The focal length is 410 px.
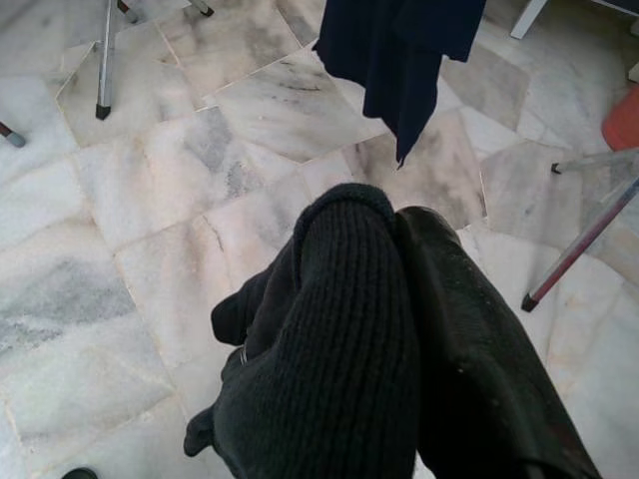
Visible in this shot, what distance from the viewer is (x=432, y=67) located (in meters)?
0.588

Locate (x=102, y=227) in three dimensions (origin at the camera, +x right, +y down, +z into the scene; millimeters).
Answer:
(-457, -16, 838)

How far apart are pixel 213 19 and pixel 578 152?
42.21 inches

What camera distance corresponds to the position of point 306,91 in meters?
1.059

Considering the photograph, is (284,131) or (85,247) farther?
(284,131)

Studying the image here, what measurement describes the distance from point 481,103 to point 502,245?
434 millimetres

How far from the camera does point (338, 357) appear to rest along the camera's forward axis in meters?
0.059

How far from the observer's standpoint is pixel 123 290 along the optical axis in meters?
0.792

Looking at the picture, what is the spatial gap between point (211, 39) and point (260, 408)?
120.0 cm

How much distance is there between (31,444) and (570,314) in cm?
108.5

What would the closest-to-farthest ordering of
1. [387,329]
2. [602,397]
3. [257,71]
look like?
[387,329]
[602,397]
[257,71]

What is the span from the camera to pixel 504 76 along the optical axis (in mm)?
1186

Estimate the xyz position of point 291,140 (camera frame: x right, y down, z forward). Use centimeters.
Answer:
(-7.4, -23.1, 98.8)

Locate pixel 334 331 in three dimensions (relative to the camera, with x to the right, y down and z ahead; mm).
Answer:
(2, 15, 61)

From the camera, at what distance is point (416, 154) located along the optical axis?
102.3cm

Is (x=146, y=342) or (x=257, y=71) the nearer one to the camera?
(x=146, y=342)

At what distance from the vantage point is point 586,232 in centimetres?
79.1

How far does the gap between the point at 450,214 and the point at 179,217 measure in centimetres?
62.2

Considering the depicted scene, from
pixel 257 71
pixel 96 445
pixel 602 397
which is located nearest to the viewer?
pixel 96 445

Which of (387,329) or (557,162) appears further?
(557,162)

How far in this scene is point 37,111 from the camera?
0.925m

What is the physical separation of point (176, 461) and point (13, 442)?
26.7 centimetres

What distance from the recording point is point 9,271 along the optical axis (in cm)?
78.1
